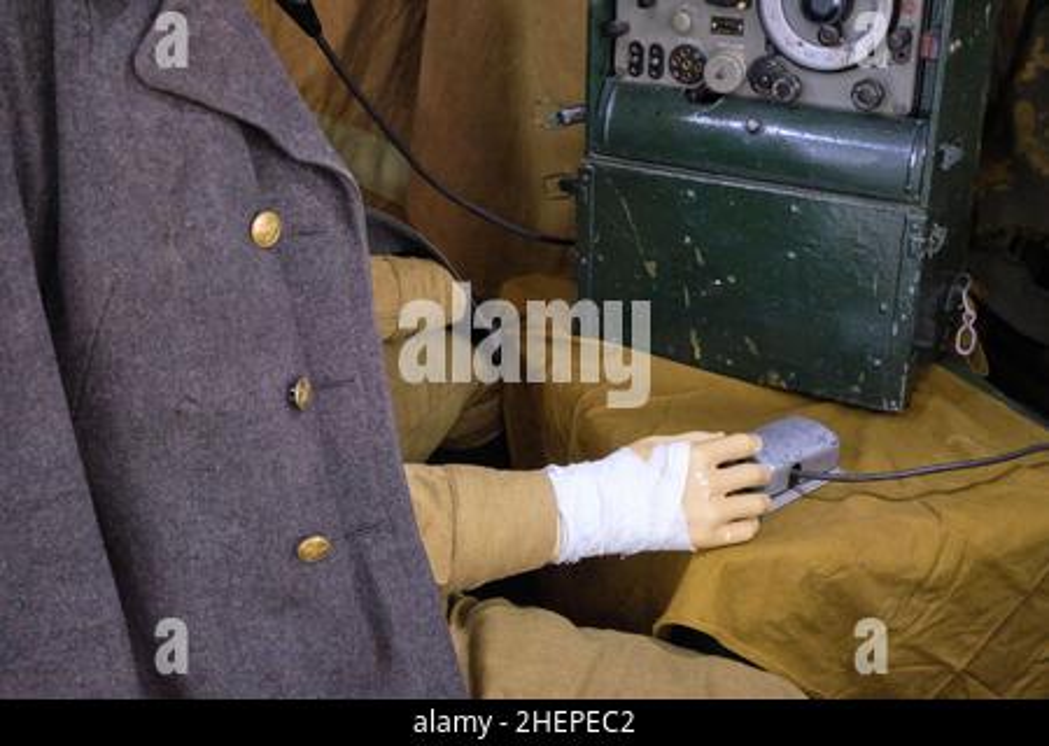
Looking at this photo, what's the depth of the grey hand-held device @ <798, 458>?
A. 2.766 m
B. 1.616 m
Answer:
B. 1.616 m
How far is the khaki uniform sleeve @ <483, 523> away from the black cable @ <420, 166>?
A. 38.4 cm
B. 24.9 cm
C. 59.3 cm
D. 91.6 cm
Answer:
C. 59.3 cm
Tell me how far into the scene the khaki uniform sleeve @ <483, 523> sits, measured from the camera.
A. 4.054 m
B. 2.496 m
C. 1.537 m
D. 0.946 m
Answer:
C. 1.537 m
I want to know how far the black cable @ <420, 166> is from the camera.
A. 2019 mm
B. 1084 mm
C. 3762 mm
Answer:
A. 2019 mm
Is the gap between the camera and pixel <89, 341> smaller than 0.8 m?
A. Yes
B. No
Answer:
B. No
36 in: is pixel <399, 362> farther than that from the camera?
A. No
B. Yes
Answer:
B. Yes
